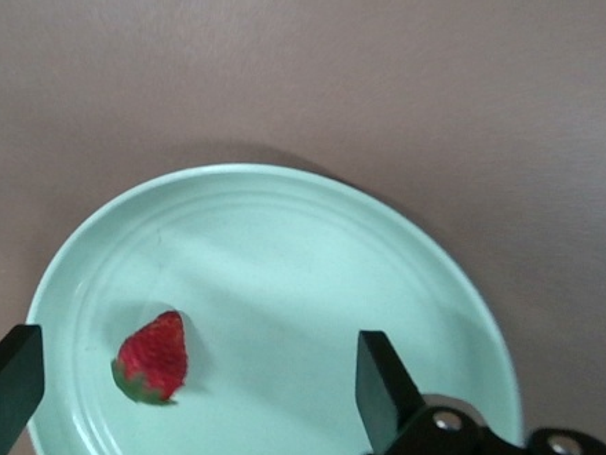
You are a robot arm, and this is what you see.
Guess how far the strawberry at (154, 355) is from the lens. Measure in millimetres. 225 mm
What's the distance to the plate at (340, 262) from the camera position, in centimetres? 21.8 cm
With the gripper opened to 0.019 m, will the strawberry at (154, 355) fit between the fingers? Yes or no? No
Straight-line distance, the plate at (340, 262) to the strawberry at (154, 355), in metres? 0.087 m
